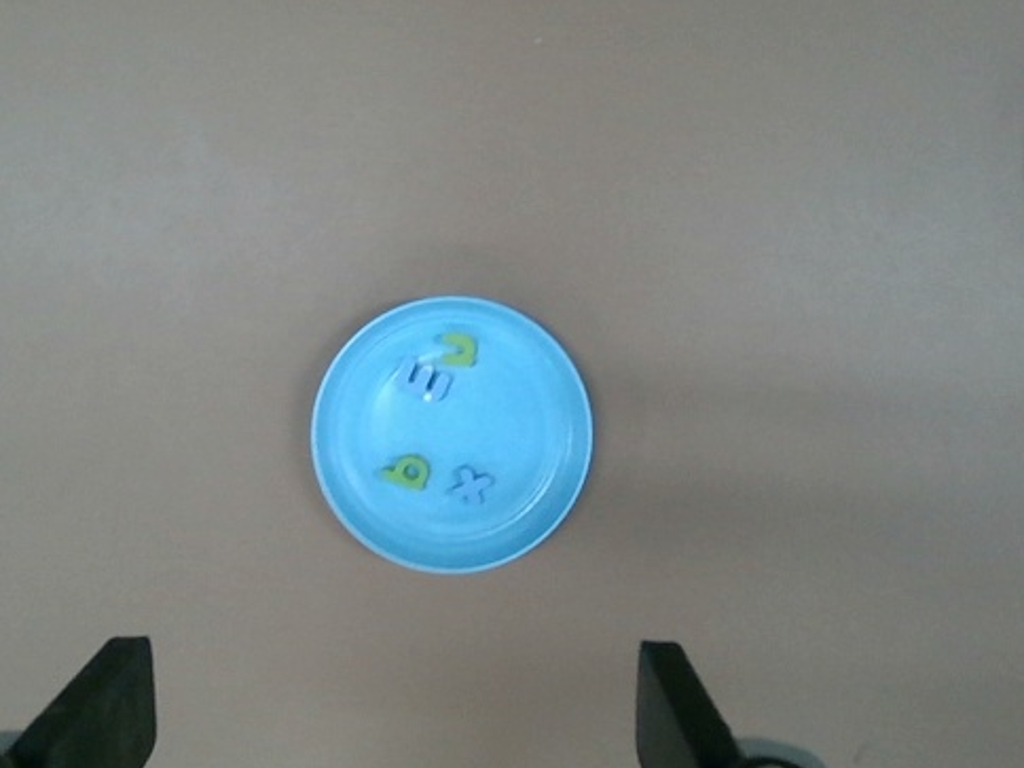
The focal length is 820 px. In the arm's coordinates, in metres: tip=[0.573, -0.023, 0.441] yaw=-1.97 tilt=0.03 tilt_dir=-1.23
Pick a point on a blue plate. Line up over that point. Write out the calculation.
Blue plate: at (451, 411)
Spot straight below the gripper: (420, 421)
Gap right in the picture: about 0.023 m
Gap up in the picture: about 0.007 m
Picture right, in the arm's axes = (cos(yaw), sin(yaw)) = (cos(-1.97), sin(-1.97)) = (-0.389, -0.921)
Picture up, in the arm's axes = (-sin(yaw), cos(yaw)) = (0.921, -0.389)
Move = gap right * picture right + gap up * picture up = 0.023 * (-0.389, -0.921) + 0.007 * (0.921, -0.389) = (-0.002, -0.024) m
Goal = tip + move = (0.573, -0.023) + (-0.002, -0.024) = (0.571, -0.047) m
Distance to move = sqrt((-0.002)^2 + (-0.024)^2) = 0.024 m
Lined up before moving (within 0.02 m)? 0.024 >= 0.02, so no
